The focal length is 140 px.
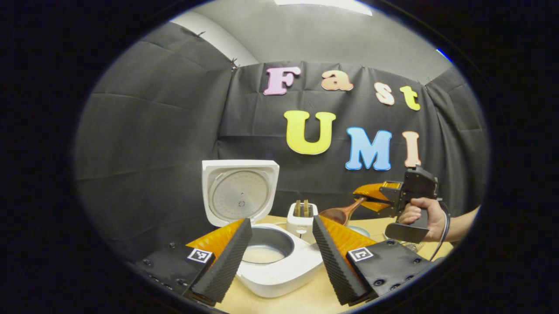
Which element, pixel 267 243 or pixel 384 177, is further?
pixel 384 177

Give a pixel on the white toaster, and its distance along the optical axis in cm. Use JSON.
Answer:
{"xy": [301, 217], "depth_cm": 55.4}

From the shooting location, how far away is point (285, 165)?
37.62 inches

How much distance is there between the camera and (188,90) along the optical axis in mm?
679

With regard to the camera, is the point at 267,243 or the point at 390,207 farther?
the point at 267,243

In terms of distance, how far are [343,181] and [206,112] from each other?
113.9 cm

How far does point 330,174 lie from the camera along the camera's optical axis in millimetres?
895

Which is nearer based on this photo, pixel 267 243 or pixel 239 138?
pixel 267 243

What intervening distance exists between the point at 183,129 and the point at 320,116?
36.37 inches

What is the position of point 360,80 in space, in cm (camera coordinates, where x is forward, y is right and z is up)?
(83.0, 66.8, 74.2)

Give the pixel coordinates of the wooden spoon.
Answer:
[338, 213]

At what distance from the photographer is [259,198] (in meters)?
0.49

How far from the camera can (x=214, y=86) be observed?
2.968ft

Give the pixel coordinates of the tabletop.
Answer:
[301, 301]

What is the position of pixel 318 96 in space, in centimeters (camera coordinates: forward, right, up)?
(92.7, 29.0, 53.9)

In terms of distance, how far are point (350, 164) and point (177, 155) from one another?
44.15 inches

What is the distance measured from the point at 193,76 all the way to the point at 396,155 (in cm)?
161.8

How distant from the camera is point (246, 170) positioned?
1.335 feet

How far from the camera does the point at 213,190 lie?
361mm

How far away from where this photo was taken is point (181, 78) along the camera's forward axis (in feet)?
1.93
